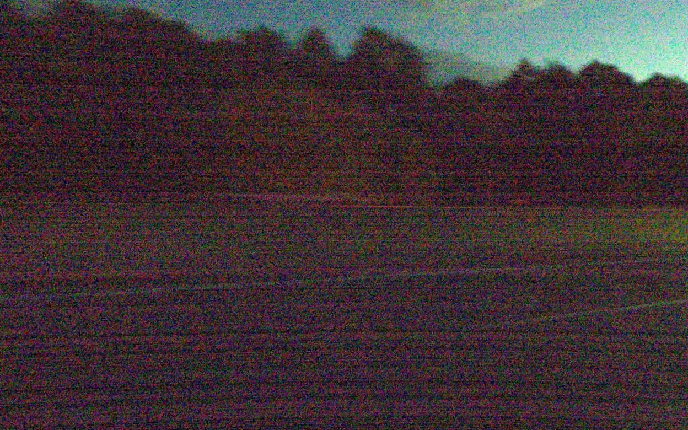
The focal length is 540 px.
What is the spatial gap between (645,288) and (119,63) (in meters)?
57.5

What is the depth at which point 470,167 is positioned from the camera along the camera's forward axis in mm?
68466

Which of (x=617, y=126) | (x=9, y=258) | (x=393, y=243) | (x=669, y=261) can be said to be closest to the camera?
(x=9, y=258)

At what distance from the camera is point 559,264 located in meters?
11.8

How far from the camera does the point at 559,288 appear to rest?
8624 mm

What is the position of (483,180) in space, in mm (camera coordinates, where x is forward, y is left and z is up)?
(65182, -17156, 4067)

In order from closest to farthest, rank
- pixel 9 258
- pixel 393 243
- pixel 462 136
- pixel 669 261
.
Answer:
1. pixel 9 258
2. pixel 393 243
3. pixel 669 261
4. pixel 462 136

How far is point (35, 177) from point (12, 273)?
46754 millimetres

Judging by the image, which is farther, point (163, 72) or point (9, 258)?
point (163, 72)

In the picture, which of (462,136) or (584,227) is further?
(462,136)

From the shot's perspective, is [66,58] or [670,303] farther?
[66,58]

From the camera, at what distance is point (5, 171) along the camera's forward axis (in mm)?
49652

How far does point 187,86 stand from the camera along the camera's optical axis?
200 feet

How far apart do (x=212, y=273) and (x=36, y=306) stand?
9.32ft

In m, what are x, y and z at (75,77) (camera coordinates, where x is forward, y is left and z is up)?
(47.94, 22.04, 11.02)

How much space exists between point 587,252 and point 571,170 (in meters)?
68.2

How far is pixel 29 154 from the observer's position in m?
47.9

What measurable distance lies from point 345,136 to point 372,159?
2.53 m

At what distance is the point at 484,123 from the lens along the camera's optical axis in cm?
6335

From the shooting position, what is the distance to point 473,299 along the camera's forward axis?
7.70m

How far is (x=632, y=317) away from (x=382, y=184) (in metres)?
34.2

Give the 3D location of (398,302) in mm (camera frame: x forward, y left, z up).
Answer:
(7495, -770, -1165)

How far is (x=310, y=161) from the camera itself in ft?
137
